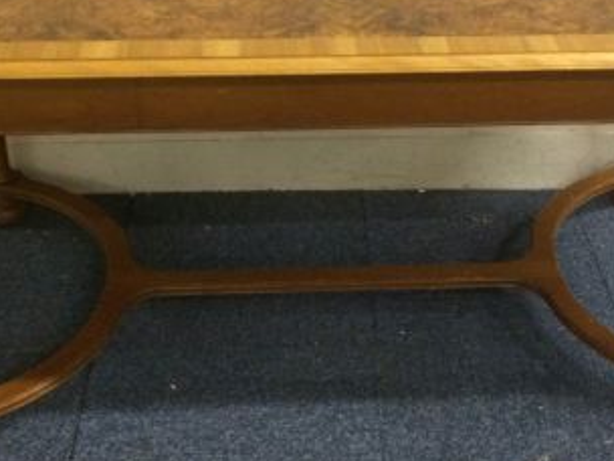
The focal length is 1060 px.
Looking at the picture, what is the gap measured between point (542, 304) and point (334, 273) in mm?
374

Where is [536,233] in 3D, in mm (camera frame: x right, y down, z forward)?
(408, 5, 1880)

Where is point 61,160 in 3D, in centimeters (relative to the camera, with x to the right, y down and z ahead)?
(-47, -14, 207)

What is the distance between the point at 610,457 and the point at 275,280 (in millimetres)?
587

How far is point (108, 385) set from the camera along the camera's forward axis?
1.70m

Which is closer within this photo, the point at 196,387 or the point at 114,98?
the point at 114,98

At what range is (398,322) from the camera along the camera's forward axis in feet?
5.91

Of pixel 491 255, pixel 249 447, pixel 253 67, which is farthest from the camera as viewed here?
pixel 491 255

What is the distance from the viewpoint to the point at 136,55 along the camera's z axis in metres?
1.17

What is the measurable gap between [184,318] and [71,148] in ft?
1.49

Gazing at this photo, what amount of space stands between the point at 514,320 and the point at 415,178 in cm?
42

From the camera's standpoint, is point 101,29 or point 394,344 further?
point 394,344

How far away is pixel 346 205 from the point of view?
2.08m

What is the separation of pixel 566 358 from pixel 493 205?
17.1 inches

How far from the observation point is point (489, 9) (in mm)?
1246

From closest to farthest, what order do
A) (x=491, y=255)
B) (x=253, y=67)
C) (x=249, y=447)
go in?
(x=253, y=67)
(x=249, y=447)
(x=491, y=255)

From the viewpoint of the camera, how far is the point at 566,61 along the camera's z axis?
3.82 ft

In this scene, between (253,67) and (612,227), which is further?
(612,227)

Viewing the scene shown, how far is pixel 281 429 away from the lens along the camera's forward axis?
161cm

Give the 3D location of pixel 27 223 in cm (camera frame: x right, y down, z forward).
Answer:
(-53, -1, 204)

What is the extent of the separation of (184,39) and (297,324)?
0.73m

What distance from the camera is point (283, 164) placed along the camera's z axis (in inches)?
82.4

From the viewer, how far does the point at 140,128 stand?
1.22m
